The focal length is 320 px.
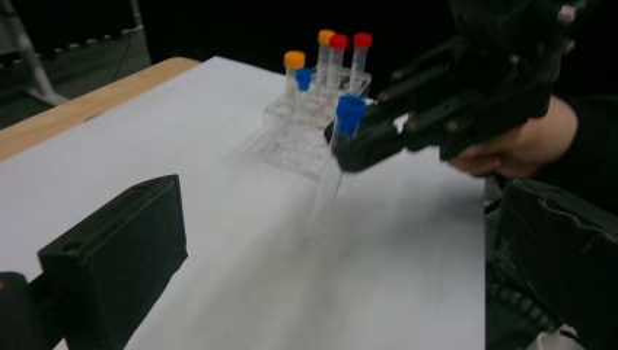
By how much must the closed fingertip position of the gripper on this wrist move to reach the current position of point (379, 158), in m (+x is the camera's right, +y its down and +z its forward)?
(0.034, -0.017, 0.082)

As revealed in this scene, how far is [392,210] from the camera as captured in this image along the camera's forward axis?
346 mm

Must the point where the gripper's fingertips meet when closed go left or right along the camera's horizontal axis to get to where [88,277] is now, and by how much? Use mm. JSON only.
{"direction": "left", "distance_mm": 48}

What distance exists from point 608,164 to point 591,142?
24mm

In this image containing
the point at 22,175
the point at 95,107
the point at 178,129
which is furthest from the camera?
the point at 95,107

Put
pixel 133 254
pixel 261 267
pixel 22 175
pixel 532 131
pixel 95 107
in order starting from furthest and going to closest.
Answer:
pixel 95 107 → pixel 22 175 → pixel 261 267 → pixel 532 131 → pixel 133 254

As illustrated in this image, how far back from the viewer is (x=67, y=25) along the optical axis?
6.185ft

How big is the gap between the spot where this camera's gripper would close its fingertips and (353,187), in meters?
0.260

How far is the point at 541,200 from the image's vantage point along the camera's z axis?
70 mm

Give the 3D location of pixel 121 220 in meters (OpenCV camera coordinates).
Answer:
(-0.037, 0.009, 0.062)

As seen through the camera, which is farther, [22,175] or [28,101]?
[28,101]

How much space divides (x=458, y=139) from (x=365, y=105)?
0.056 meters

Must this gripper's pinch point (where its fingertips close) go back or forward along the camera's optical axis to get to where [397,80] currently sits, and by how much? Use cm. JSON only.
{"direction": "forward", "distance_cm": 10.8}

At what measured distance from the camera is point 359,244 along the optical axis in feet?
1.004

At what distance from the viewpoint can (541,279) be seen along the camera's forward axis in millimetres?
71

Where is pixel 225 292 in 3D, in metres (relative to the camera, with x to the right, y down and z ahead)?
(-0.067, 0.095, 0.255)

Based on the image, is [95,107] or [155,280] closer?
[155,280]

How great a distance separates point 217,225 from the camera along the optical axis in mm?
305

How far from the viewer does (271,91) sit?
1.745 feet

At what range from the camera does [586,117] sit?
0.731 feet

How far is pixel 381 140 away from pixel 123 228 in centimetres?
15.2

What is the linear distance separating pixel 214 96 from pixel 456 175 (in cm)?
37.2

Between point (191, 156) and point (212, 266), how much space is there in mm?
158

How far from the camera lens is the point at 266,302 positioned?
252 millimetres

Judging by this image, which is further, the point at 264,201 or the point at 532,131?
the point at 264,201

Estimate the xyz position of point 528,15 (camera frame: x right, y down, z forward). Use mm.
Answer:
(111, -80, 157)

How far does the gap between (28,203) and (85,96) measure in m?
0.255
